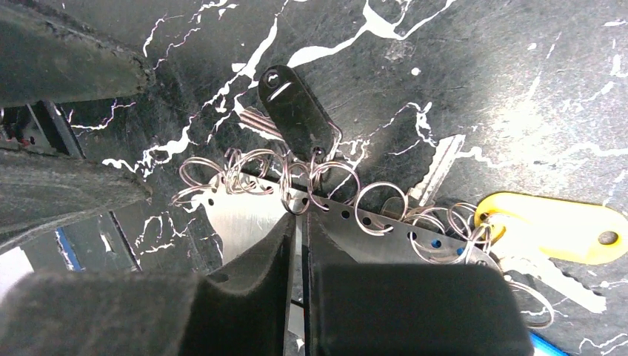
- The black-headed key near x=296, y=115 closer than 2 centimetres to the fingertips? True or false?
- false
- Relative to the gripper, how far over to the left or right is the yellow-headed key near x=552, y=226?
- Close to 9.6 centimetres right.
